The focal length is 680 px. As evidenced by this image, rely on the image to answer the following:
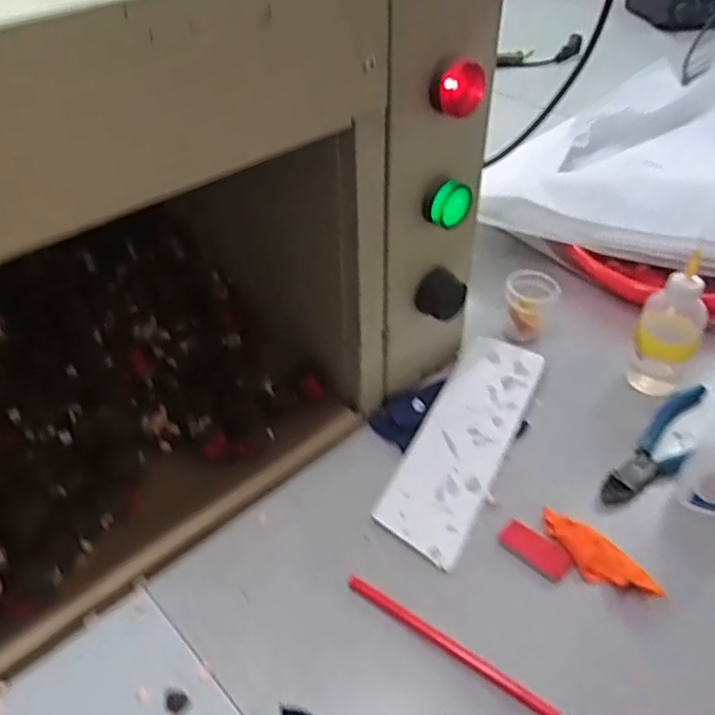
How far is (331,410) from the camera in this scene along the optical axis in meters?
0.451

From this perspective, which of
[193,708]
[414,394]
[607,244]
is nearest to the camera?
[193,708]

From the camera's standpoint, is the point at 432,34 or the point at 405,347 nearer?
the point at 432,34

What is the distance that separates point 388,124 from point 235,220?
0.149 meters

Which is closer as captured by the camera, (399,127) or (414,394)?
(399,127)

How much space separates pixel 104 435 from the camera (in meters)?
0.409

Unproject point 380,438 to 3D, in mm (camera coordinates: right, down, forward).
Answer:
(15, 53, 451)

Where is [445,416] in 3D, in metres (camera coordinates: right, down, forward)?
(0.059, 0.039, 0.460)

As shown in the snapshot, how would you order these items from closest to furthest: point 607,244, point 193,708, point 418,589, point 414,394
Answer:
point 193,708
point 418,589
point 414,394
point 607,244

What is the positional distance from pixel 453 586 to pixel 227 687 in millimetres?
127

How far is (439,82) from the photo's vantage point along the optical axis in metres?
0.344

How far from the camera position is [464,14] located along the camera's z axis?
34.2 centimetres

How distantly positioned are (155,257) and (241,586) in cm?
25.1

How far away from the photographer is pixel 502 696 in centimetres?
32.6

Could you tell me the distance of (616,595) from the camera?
14.46 inches

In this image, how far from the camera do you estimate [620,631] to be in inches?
13.93

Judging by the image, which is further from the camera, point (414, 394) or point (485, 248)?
point (485, 248)

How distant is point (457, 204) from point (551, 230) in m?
0.226

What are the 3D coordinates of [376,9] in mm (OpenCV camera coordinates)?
(8, -154, 302)

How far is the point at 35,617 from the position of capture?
0.352m

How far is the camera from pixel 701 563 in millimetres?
385

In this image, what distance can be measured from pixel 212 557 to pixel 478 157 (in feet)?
0.918

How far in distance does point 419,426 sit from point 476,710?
7.11 inches
